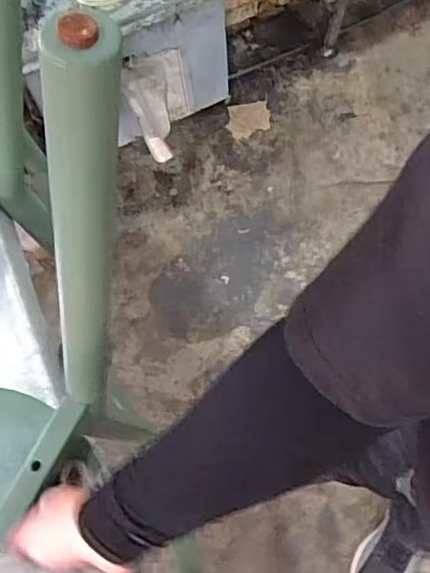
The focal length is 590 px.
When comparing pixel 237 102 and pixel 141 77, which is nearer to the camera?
pixel 141 77

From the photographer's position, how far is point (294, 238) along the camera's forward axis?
4.802 feet

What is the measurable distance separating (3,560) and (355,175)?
1292mm

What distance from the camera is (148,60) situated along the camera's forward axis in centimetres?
113.4

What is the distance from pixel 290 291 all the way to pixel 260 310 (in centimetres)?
8.6

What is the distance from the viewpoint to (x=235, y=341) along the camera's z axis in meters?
1.37

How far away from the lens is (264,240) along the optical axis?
1.47 meters

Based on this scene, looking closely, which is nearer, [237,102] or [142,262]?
[142,262]

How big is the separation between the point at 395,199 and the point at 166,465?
24.6 centimetres

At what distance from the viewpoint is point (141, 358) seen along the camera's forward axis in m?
1.37

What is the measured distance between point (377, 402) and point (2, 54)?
0.45 m

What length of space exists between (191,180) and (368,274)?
1.30 m

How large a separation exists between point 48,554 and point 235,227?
1114 millimetres

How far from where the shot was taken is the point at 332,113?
162.1 centimetres

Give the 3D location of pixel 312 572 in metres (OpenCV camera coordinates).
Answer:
(0.197, 0.574, 1.217)

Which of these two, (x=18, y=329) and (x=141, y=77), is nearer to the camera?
(x=18, y=329)

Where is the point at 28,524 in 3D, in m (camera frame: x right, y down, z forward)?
(-0.146, 0.186, 0.473)

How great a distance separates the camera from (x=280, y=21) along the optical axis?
1560 millimetres

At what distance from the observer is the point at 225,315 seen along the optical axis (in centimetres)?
140.0

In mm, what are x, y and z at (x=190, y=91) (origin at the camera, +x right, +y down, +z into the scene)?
(-53, -430, 1275)

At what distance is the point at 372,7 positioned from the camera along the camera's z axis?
1.76 m

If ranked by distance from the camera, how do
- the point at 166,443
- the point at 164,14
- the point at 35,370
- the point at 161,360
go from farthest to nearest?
1. the point at 161,360
2. the point at 164,14
3. the point at 35,370
4. the point at 166,443

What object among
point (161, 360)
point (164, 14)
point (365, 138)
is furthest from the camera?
point (365, 138)
